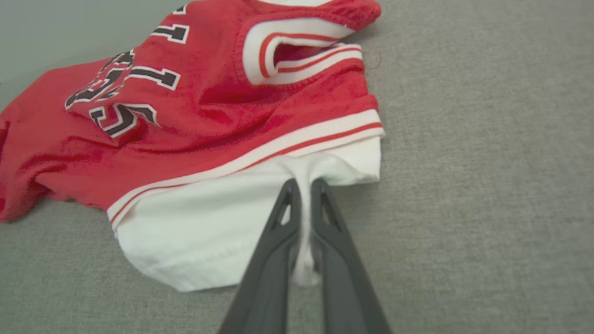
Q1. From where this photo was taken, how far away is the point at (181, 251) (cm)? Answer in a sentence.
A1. From where the picture was taken, the point at (181, 251) is about 14.4 cm away.

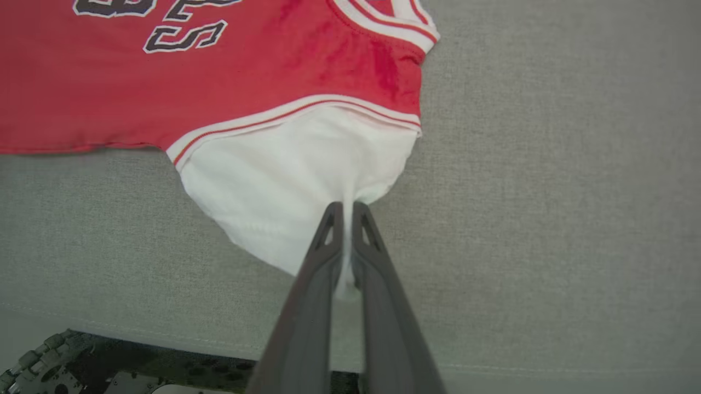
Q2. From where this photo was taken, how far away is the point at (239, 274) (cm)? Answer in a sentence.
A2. From where the picture was taken, the point at (239, 274) is about 18.0 cm away.

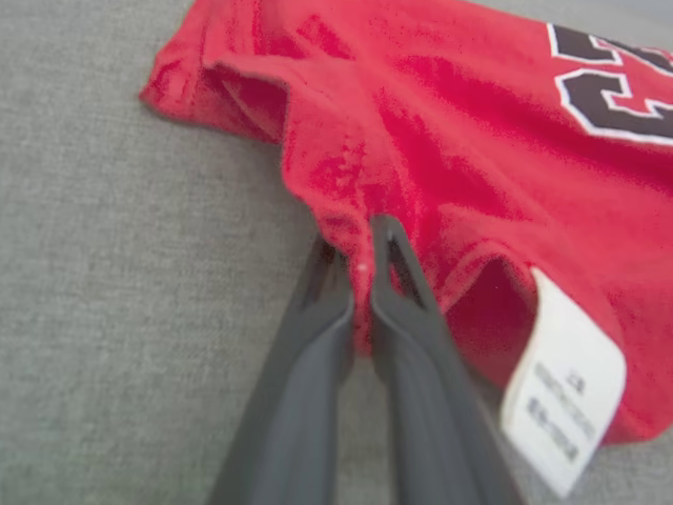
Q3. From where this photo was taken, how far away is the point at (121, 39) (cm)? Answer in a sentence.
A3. From where the picture was taken, the point at (121, 39) is about 16.8 cm away.

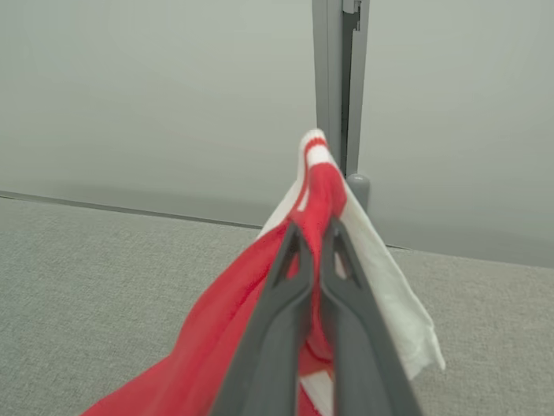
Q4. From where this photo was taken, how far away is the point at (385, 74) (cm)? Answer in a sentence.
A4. From where the picture was taken, the point at (385, 74) is about 47.5 cm away.

